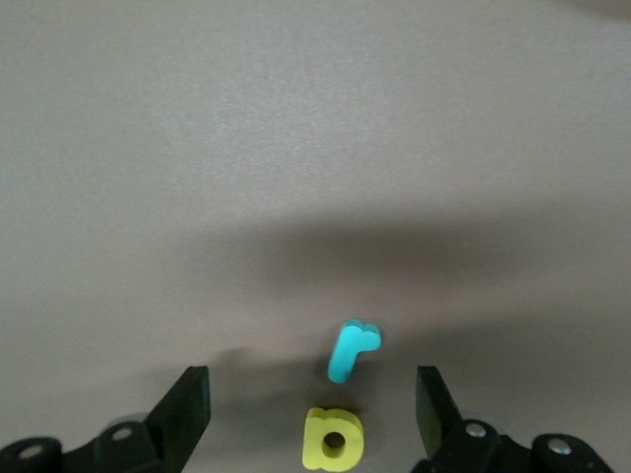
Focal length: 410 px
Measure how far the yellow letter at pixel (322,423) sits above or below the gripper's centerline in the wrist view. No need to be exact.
0.02 m down
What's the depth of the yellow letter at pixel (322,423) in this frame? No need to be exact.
about 0.17 m
